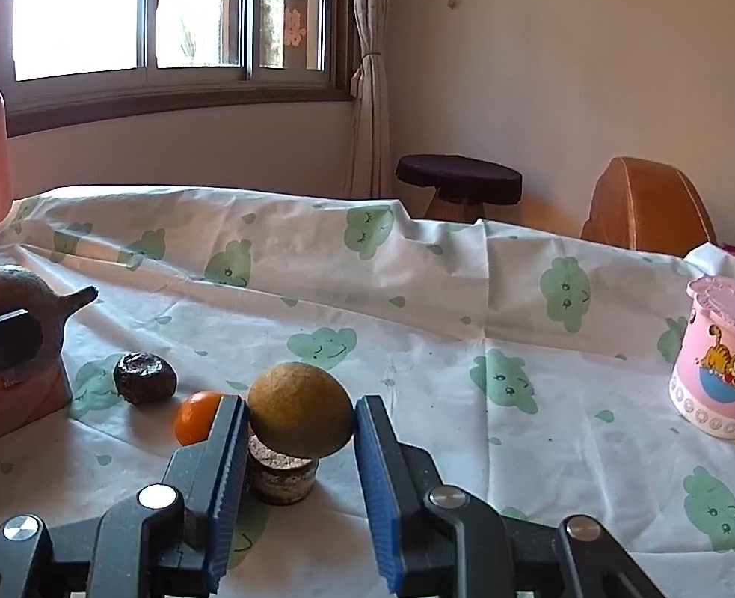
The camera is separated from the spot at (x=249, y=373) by 278 mm.
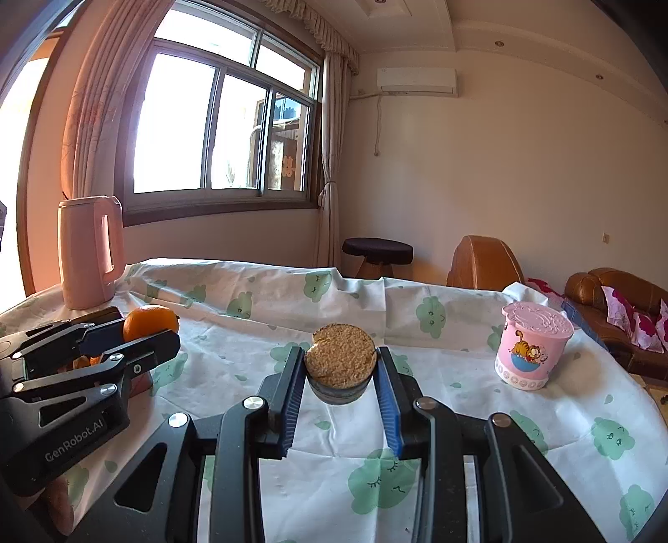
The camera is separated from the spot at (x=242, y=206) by 1559 mm.
